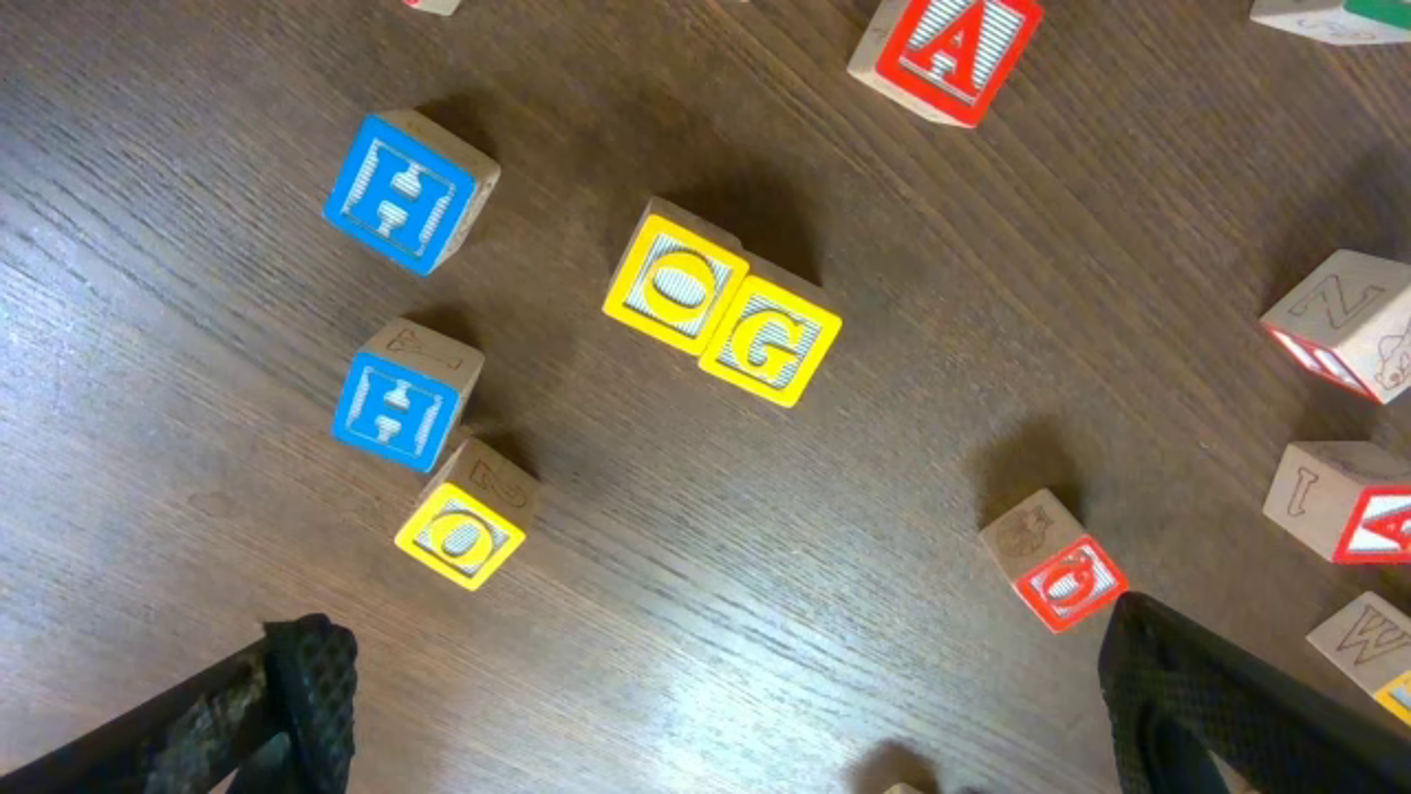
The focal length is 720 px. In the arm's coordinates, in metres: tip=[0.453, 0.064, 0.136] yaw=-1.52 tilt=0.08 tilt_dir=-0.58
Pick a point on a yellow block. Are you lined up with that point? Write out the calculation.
Yellow block: at (777, 334)
Where the gripper would land: (685, 361)
Error right in the image ≈ 0.025 m
Error up in the image ≈ 0.008 m
Image right, in the arm's axes = (cos(yaw), sin(yaw)) = (cos(-1.52), sin(-1.52)) = (0.051, -0.999)
Image up, in the arm's axes = (-sin(yaw), cos(yaw)) = (0.999, 0.051)
Move = error right * image right + error up * image up = 0.025 * (0.051, -0.999) + 0.008 * (0.999, 0.051) = (0.009, -0.025) m
Goal = tip + move = (0.453, 0.064) + (0.009, -0.025) = (0.462, 0.039) m
Length of the move = sqrt(0.009^2 + (-0.025)^2) = 0.027 m
Lined up (within 0.02 m)? 0.027 >= 0.02, so no
